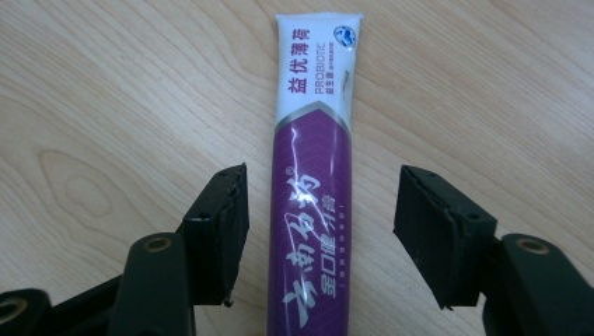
Compare the depth of the spot at pixel (101, 91) and the toothpaste tube at (315, 174); which is closer to the camera? Answer in a sentence.

It looks like the toothpaste tube at (315, 174) is nearer.

What distance is the spot at pixel (49, 256) from the camera at? Tell me briefly.

Maybe 13.0 centimetres.

Which is farther from the spot the photo was taken from, the spot at pixel (310, 172) or the spot at pixel (369, 97)? Answer in a sentence.

The spot at pixel (369, 97) is the more distant one.

What distance separates the spot at pixel (308, 311) from the camera? Tell me briefly.

9.0 centimetres.

Depth estimate for the spot at pixel (116, 55), please. Tell me briefly.

15.7 centimetres from the camera.

Length of the straight line joining the toothpaste tube at (315, 174) and the spot at pixel (49, 256)? Tell me briefly.

About 12.1 centimetres, straight-line.

What's the z-distance of the spot at pixel (261, 192) from the camera? Tell me briefly.

Maybe 14.2 centimetres.

